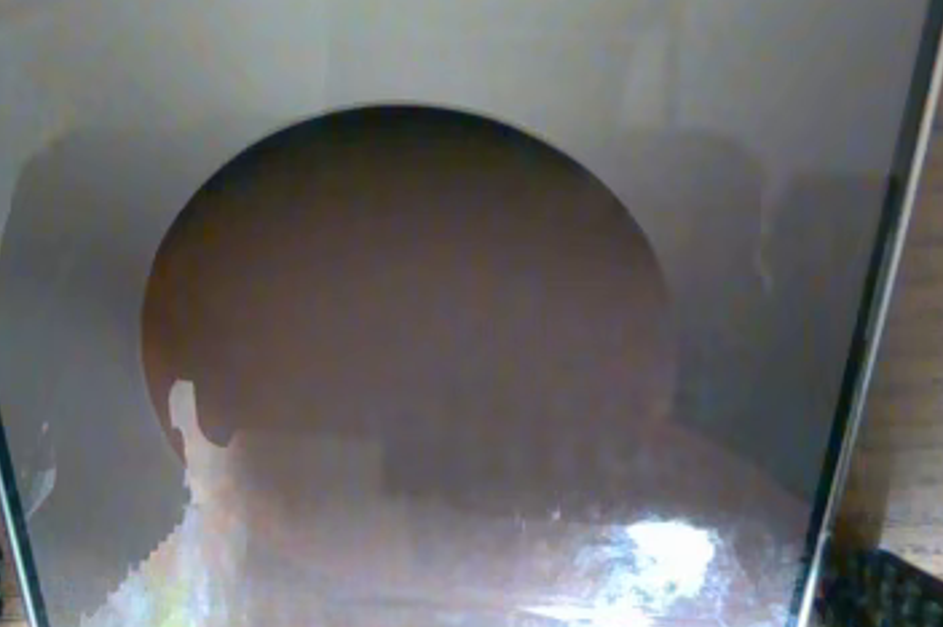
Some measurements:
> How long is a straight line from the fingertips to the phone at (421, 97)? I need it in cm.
about 5.5 cm
